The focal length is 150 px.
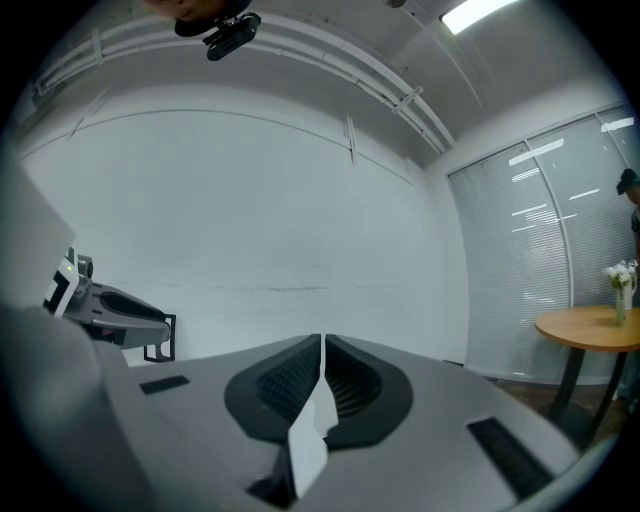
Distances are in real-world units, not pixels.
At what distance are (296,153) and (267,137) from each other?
21.7cm

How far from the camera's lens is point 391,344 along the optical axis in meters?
0.960

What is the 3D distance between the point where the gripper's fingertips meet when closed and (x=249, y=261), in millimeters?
634

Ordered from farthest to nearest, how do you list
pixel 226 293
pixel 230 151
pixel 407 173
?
pixel 407 173
pixel 230 151
pixel 226 293

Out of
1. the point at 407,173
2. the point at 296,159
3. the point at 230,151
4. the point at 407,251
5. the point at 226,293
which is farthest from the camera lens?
the point at 407,173

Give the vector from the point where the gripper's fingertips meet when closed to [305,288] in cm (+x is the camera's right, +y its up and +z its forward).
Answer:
(-7.5, -9.8, 64.4)

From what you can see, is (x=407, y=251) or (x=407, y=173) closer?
(x=407, y=251)

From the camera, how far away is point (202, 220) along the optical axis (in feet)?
1.895

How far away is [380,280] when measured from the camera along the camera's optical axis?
3.256ft

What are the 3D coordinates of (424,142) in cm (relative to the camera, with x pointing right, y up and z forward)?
(158.7, 179.9, 172.2)

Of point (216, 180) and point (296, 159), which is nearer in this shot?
point (216, 180)

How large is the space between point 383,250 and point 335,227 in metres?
0.420

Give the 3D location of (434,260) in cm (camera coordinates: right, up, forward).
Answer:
(122.2, -1.9, 142.0)

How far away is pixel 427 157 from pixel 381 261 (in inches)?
79.55

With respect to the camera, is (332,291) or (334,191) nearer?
(332,291)

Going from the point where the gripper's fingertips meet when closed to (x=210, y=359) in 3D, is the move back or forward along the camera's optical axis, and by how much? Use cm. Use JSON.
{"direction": "back", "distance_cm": 4.5}

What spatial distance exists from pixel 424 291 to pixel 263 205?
147.7cm

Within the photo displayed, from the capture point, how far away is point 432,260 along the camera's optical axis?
1.395m

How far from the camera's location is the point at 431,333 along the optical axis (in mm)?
1235

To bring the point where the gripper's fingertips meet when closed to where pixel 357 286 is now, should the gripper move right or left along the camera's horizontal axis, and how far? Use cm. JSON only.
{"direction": "right", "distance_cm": 22.3}

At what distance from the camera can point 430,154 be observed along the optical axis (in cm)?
166.5

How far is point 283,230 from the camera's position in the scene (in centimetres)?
74.6

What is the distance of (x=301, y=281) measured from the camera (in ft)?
2.446

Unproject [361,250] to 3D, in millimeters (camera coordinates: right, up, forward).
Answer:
(255, 53, 953)

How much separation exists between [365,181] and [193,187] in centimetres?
114.2

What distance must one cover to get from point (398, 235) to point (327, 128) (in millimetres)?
1115

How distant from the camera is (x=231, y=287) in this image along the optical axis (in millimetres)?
598
